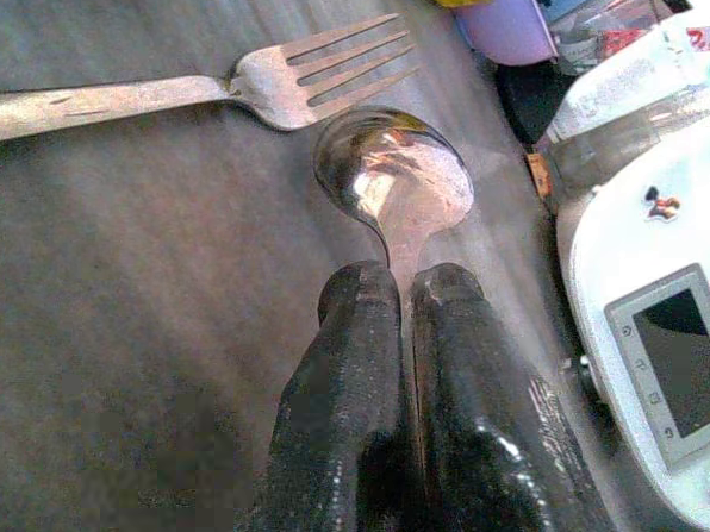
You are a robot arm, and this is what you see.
<question>What's the camera depth reading for the spoon at (394, 181)?</question>
<answer>Somewhere near 13.0 centimeters.</answer>
<question>Taking 70 centimeters as the threshold, is the spot at (640, 352) beyond it from the camera? Write 1 for yes and 0 for no.</question>
<answer>0</answer>
<question>distance the spoon at (394, 181) and the spot at (691, 430)</question>
<answer>Best guess: 33.5 centimeters.</answer>
<question>Which is further off, the spot at (342, 24) or the spot at (162, 296)?</question>
<answer>The spot at (342, 24) is deeper.</answer>
<question>What's the depth to the spot at (377, 2)?</question>
<answer>22.8 centimeters, roughly.</answer>
